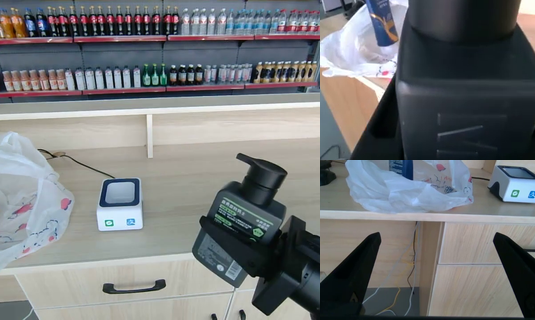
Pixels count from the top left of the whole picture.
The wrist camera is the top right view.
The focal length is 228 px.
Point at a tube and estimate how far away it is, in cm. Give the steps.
Location: (378, 16)
Edge pixels: (369, 12), (390, 7)
Size in the image = √((390 − 369)² + (12 − 7)²) = 22 px
Real size ≈ 5.0 cm
Distance = focal length × real size ÷ size in the image = 228 × 5.0 ÷ 22 = 51.8 cm
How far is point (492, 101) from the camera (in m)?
0.054
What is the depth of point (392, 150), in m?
0.073
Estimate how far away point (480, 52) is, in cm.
6.2
